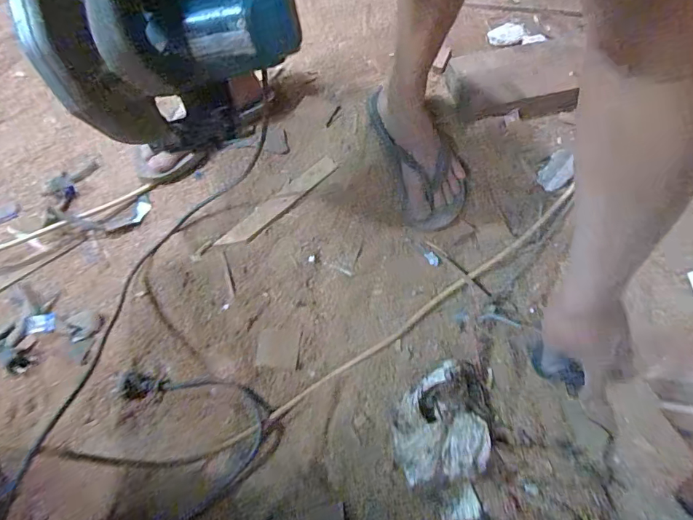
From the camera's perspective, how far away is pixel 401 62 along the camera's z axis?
65.2 cm

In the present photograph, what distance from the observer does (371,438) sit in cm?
59.8

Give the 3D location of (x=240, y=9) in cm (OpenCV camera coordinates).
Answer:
(-9.5, -22.5, 39.8)

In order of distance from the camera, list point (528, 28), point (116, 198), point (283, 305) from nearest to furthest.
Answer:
point (283, 305)
point (116, 198)
point (528, 28)

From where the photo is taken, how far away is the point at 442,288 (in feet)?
2.235

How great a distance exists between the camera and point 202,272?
695 mm

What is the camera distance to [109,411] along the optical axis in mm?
603

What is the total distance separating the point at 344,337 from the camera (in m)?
0.655

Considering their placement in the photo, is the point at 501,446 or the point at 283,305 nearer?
the point at 501,446

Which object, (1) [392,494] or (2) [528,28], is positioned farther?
(2) [528,28]

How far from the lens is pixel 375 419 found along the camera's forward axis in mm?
607

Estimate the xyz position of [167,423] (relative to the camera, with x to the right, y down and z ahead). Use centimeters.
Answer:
(-24.4, 22.2, 60.1)

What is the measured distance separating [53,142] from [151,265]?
309mm

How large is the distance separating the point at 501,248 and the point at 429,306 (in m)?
0.158

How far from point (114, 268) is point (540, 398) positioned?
26.24 inches

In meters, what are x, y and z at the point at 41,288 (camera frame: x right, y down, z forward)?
(-0.472, 0.043, 0.683)

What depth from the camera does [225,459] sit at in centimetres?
58.9

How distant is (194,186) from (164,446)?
0.410m

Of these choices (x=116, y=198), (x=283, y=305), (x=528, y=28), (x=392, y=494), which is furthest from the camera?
(x=528, y=28)

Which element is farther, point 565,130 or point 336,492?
point 565,130

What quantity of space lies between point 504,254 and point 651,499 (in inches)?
14.69

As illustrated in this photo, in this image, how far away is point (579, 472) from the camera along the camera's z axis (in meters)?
0.583

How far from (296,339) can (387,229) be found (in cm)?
22.8
